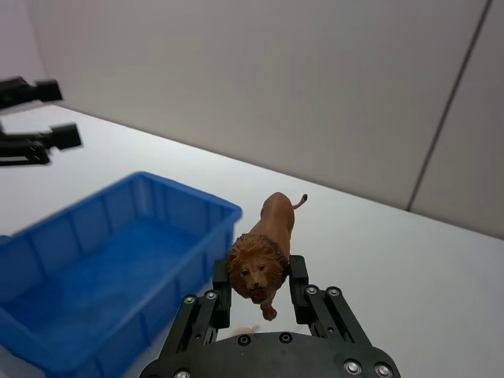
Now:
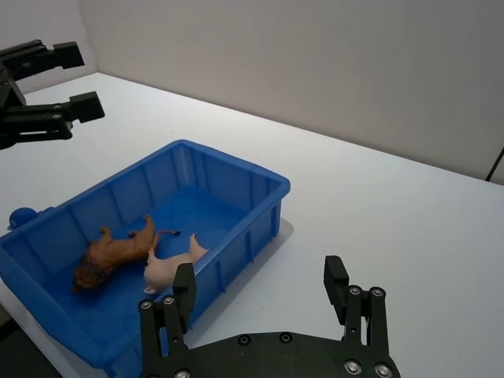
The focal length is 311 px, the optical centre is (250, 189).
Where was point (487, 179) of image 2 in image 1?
[408, 208]
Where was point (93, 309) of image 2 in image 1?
[49, 334]
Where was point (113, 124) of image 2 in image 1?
[69, 156]
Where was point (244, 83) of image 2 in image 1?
[200, 121]
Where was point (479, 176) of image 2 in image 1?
[401, 206]
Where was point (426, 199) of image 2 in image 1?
[358, 224]
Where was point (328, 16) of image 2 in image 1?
[273, 69]
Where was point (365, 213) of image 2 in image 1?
[308, 237]
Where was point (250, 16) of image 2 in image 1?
[205, 64]
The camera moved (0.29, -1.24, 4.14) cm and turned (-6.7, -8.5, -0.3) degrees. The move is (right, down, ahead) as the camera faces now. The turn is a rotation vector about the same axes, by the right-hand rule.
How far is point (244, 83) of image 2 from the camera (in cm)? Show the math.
In image 1: (200, 121)
Lens distortion: small
Without the rotation = (200, 121) rotated by (6.7, 8.5, 0.3) degrees = (246, 83)
Parallax in x = 246 - 244 = 2 px, too small to triangulate
Estimated depth ≈ 59.9 cm
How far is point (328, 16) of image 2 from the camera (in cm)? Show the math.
In image 1: (273, 69)
Lens distortion: small
Without the rotation = (273, 69) rotated by (6.7, 8.5, 0.3) degrees = (324, 22)
Parallax in y = 22 - 16 = 6 px, too small to triangulate
Estimated depth ≈ 44.4 cm
